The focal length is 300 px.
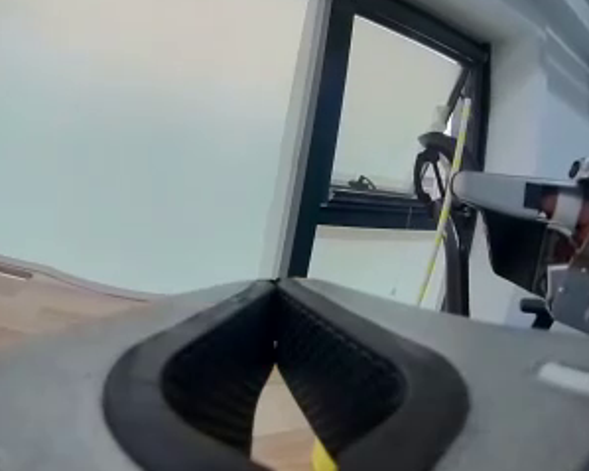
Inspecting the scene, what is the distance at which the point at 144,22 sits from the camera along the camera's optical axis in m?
0.68

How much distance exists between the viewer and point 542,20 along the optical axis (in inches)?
37.02

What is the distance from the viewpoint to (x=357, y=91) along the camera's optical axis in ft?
3.52

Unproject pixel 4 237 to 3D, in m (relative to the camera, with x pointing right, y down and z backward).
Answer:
(-0.874, 0.072, -0.708)

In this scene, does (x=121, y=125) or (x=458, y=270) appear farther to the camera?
(x=121, y=125)

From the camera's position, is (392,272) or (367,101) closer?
(367,101)

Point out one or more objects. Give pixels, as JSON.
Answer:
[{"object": "cup", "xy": [326, 462]}]

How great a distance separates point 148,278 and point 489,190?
961mm

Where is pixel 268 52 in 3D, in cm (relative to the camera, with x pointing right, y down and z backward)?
(-8.3, -60.6, -86.0)

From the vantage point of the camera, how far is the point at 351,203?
106.4 centimetres

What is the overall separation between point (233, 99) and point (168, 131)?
0.761 ft

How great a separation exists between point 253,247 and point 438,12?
1.24m

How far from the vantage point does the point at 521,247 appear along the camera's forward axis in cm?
24.3

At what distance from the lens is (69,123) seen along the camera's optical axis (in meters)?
0.69

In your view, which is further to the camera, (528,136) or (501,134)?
(501,134)

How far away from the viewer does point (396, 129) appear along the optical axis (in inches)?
48.24

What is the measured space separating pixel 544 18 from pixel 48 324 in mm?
2043

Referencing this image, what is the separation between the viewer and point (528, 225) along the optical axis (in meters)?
0.23
